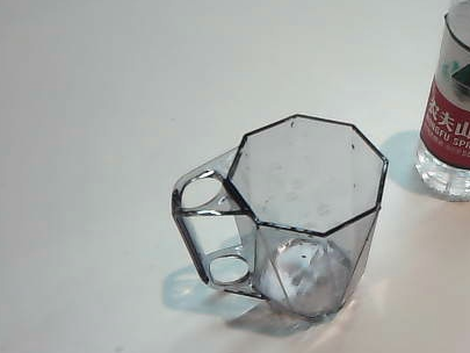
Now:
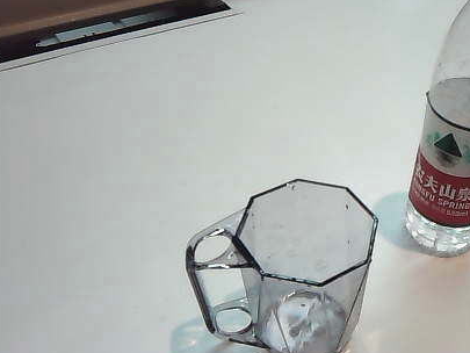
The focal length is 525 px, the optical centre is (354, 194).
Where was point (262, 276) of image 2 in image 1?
[258, 225]
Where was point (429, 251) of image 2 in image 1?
[441, 195]
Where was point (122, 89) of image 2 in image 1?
[105, 15]
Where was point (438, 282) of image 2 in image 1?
[450, 229]
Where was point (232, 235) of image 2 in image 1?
[223, 177]
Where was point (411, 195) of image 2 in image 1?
[423, 134]
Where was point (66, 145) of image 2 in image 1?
[45, 76]
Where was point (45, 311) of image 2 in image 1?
[26, 257]
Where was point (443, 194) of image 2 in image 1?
[460, 133]
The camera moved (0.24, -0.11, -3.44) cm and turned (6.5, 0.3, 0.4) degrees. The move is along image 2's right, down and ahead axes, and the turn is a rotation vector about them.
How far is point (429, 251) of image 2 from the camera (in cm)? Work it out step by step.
Match in image 1: (441, 195)
Lens distortion: small
Corrected for the turn = (441, 195) rotated by (-6.5, -0.3, -0.4) degrees = (439, 254)
Shift in x = 439 − 429 = 10 px
Pixels from centre = 439 − 354 = 85 px
Depth = (focal length × move right − pixels from centre × move ahead) / shift = (525 × 0.24 − 85 × (-3.44)) / 10 = (126 − (-292.4)) / 10 = 418.4 / 10 = 41.8 cm
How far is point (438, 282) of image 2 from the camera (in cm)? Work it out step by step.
Match in image 1: (450, 229)
Lens distortion: small
Corrected for the turn = (450, 229) rotated by (-6.5, -0.3, -0.4) degrees = (449, 289)
Shift in x = 449 − 438 = 11 px
Pixels from centre = 449 − 354 = 95 px
Depth = (focal length × move right − pixels from centre × move ahead) / shift = (525 × 0.24 − 95 × (-3.44)) / 11 = (126 − (-326.8)) / 11 = 452.8 / 11 = 41.2 cm
